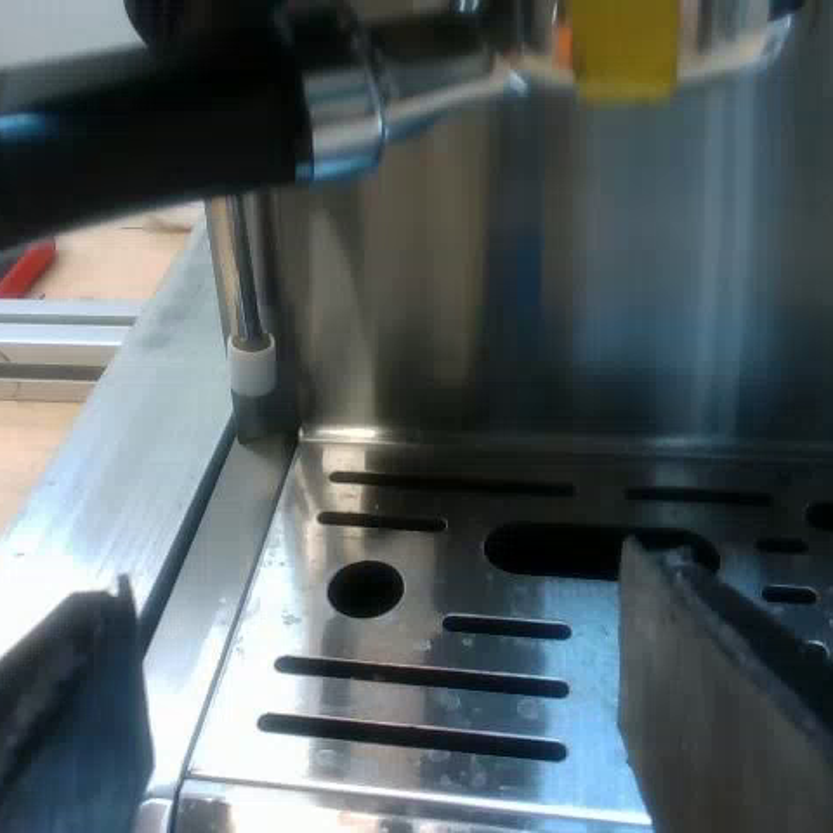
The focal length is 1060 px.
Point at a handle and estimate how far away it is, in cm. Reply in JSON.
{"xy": [108, 139], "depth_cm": 16.2}
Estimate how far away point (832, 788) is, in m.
0.07
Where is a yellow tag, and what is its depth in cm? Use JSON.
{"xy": [625, 44], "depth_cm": 16.7}
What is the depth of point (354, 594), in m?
0.26
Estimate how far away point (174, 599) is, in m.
0.27
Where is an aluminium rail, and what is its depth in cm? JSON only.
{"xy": [21, 321], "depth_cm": 43.0}
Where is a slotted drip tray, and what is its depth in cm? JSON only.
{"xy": [490, 695], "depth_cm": 23.5}
